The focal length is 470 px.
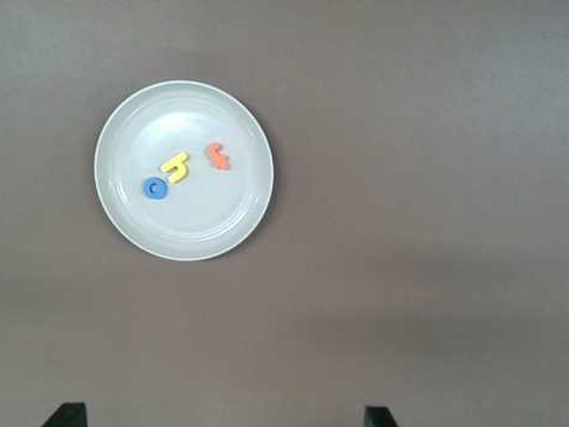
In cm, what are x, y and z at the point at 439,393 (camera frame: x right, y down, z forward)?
(20.1, 23.4, 60.5)

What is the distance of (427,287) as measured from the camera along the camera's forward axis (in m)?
0.580

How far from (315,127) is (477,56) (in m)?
0.192

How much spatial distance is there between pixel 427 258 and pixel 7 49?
53.5 centimetres

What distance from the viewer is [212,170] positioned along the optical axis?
1.765 ft

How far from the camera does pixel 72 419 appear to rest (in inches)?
5.14

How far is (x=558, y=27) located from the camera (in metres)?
0.536

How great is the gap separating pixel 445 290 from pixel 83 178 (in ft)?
1.491

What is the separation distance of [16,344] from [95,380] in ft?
0.360

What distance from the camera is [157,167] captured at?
0.534 m

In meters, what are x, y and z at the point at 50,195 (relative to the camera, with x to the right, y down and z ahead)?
(-0.276, -0.022, 0.541)

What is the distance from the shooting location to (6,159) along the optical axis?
1.745ft

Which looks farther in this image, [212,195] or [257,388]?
[257,388]

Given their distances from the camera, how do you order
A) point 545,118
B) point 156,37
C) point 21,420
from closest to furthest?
point 156,37, point 545,118, point 21,420

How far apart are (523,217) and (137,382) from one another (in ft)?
1.704

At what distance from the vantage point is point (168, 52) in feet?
1.707

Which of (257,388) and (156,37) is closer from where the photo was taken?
(156,37)

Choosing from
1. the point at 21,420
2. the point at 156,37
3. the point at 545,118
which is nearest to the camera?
the point at 156,37

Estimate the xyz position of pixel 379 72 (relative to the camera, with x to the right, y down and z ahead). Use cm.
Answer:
(10.5, -15.5, 53.5)

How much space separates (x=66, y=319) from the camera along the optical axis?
0.569 meters

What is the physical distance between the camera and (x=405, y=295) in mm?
581

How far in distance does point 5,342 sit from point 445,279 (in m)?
0.560

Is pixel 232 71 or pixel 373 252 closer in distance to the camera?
pixel 232 71
